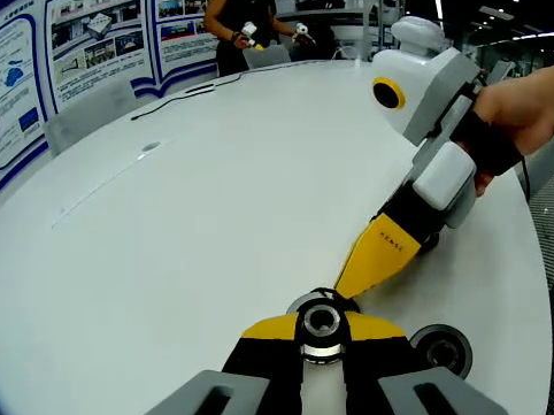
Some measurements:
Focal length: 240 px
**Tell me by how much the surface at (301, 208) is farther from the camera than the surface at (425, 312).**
9.9 centimetres

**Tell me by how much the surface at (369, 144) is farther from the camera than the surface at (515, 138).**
21.5 centimetres

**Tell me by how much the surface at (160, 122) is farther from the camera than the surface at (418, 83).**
44.0 centimetres

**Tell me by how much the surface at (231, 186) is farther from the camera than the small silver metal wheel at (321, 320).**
14.4 centimetres

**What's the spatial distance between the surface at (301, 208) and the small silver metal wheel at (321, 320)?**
11.8 centimetres

